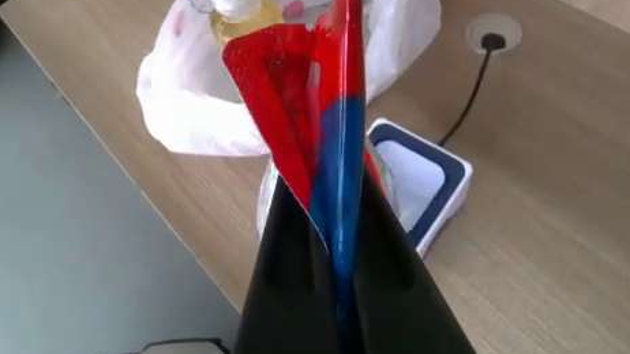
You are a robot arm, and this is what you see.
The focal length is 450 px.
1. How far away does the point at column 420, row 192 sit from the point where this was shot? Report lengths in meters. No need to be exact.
0.36 meters
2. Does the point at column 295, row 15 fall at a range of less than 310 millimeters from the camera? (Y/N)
N
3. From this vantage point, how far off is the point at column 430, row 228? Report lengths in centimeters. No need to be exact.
35 centimeters
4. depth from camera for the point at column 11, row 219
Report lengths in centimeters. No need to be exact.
130 centimeters
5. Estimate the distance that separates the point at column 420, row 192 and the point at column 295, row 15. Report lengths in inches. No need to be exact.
11 inches
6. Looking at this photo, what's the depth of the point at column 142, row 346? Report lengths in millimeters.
1091 millimeters
